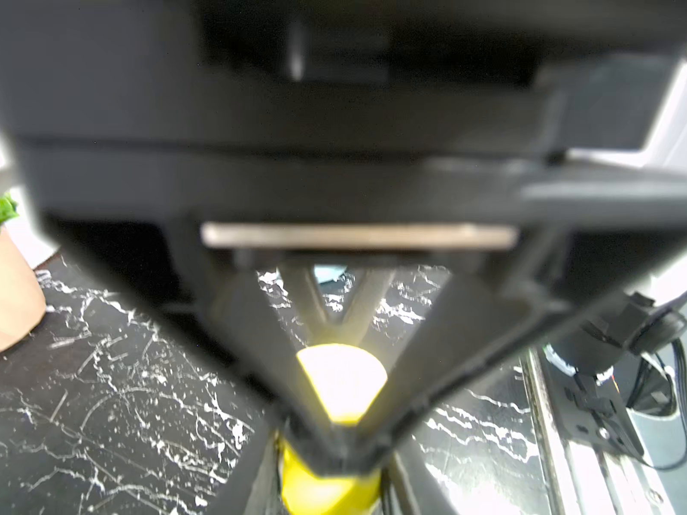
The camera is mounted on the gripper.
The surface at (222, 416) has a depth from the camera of 29.0 cm.
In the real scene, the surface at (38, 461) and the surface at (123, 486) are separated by 8.7 cm, point to point.
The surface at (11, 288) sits 31.7 cm from the camera.
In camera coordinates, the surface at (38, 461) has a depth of 25.4 cm.
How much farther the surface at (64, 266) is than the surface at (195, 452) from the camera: 15.5 cm.
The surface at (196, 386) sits 31.0 cm from the camera.
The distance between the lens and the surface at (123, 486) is 24.6 cm.
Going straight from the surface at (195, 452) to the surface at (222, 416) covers 3.4 cm.
